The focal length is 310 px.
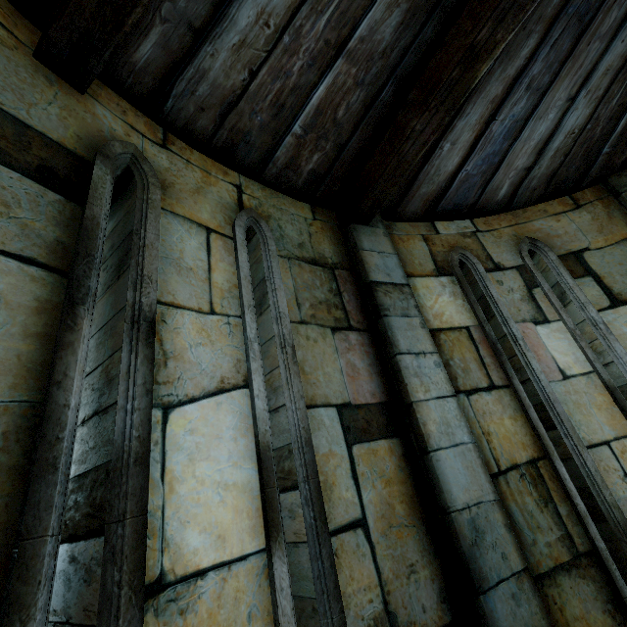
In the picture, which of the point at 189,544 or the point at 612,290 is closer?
the point at 189,544

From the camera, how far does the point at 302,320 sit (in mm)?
2361

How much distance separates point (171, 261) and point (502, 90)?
2.96m

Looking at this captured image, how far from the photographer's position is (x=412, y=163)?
2723mm

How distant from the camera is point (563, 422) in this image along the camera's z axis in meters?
2.75

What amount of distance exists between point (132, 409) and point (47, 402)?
0.95 feet

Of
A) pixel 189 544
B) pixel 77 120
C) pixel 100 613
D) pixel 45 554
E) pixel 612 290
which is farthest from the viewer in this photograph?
pixel 612 290

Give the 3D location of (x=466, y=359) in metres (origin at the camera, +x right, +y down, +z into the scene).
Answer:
(1.45, 0.43, 2.96)

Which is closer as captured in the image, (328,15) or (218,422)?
(218,422)

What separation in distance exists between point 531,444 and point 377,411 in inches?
57.9

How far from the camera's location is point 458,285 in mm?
3443

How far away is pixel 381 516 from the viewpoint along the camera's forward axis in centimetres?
191

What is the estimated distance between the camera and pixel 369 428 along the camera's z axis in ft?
7.21

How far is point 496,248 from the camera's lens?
378cm

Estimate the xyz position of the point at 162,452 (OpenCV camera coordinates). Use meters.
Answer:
(-0.64, 0.59, 1.33)

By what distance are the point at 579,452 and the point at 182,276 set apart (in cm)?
341

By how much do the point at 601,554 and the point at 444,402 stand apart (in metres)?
1.51

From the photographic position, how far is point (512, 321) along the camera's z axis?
3.23 metres

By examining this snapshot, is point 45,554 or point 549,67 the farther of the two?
point 549,67

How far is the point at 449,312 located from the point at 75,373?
3074 mm

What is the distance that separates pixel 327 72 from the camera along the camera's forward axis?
2.23 m

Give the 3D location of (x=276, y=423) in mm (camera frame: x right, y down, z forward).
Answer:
(-229, 686, 1951)

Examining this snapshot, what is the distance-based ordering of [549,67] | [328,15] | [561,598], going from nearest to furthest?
[328,15] → [561,598] → [549,67]
